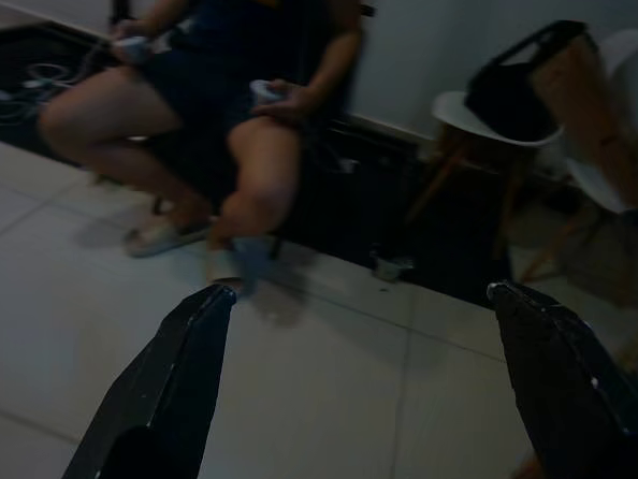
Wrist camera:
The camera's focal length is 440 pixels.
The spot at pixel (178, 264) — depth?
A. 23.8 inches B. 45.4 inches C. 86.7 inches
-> B. 45.4 inches
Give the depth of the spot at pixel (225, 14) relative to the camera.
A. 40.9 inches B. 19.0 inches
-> A. 40.9 inches
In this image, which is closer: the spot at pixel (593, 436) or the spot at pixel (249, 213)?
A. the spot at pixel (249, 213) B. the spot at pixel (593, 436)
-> B. the spot at pixel (593, 436)
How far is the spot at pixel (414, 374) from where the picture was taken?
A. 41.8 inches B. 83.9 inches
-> A. 41.8 inches
